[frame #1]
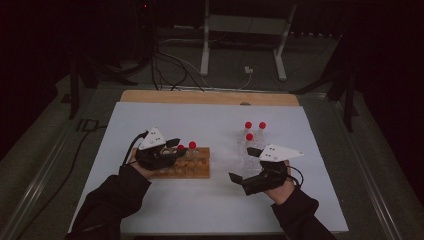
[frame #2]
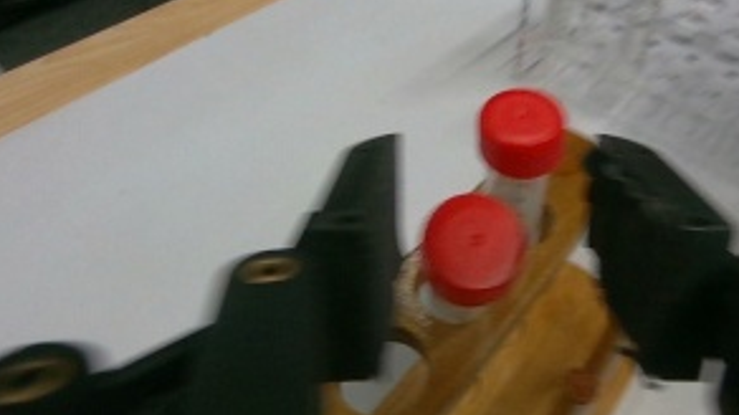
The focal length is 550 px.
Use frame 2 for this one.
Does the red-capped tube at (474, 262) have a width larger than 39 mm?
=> No.
